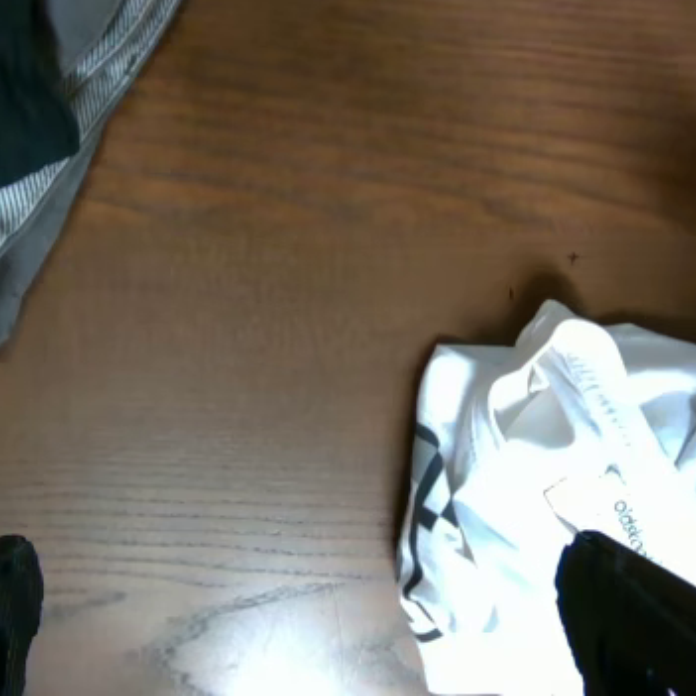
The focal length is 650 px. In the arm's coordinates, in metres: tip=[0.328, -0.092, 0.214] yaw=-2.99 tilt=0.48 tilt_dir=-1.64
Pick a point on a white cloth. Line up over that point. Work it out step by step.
White cloth: pixel (603, 429)
Going straight down, the gripper lands at: (247, 412)
Error right in the picture ≈ 0.147 m
Error up in the picture ≈ -0.001 m
Picture right, in the arm's axes = (cos(yaw), sin(yaw)) = (cos(-2.99), sin(-2.99)) = (-0.989, -0.151)
Picture up, in the arm's axes = (-sin(yaw), cos(yaw)) = (0.151, -0.989)
Move = error right × picture right + error up × picture up = 0.147 × (-0.989, -0.151) + (-0.001) × (0.151, -0.989) = (-0.146, -0.021) m
Target = tip + move = (0.328, -0.092) + (-0.146, -0.021) = (0.182, -0.113) m
Length of the move = √((-0.146)² + (-0.021)²) = 0.148 m
Lined up before moving (within 0.02 m)? 0.148 ≥ 0.02, so no
